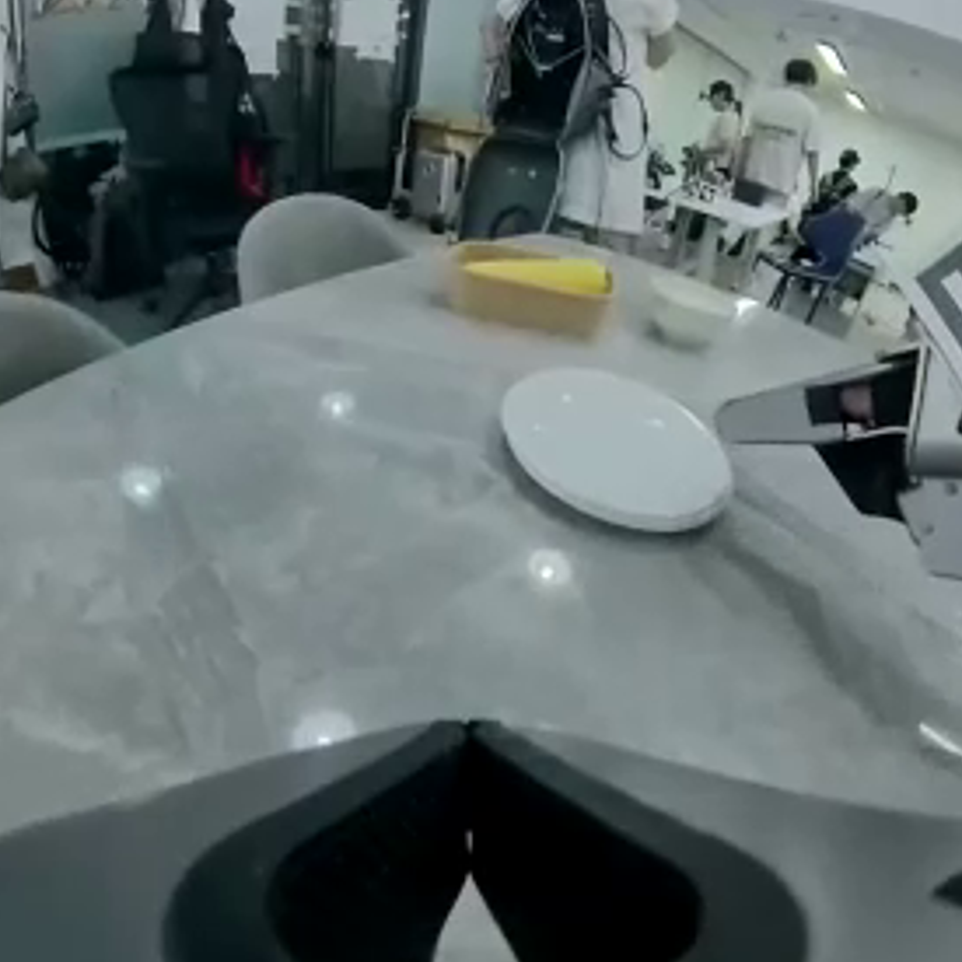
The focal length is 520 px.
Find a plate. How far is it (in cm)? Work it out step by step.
Position in the image: (610, 449)
Edge pixels: (505, 405), (730, 494)
Size in pixels = sqrt((730 - 505)^2 + (494 - 405)^2) = 242 px
Actual size ≈ 16.2 cm
Distance = focal length * actual size / size in pixels = 520 * 16.2 / 242 = 34.8 cm
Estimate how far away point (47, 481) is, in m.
0.26
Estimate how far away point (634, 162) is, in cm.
127.1
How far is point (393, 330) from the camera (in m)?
0.46
